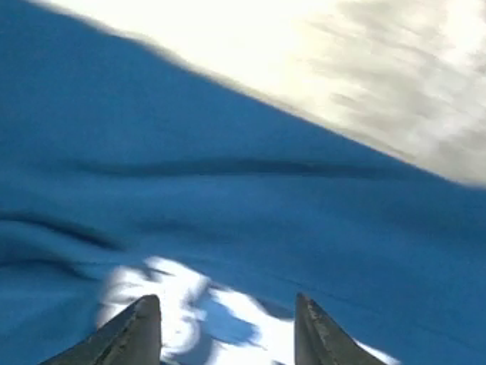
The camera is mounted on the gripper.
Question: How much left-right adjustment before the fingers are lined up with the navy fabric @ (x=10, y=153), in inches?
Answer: Left 3.7 inches.

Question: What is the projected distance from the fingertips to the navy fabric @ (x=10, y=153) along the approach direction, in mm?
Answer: About 97 millimetres.

